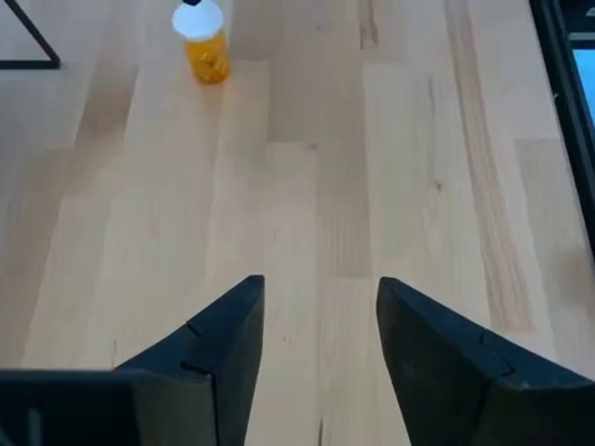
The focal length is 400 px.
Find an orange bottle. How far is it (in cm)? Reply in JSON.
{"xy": [198, 20], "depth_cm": 35.4}
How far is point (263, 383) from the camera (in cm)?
31.0
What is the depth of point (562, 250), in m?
0.34
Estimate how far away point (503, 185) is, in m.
0.36
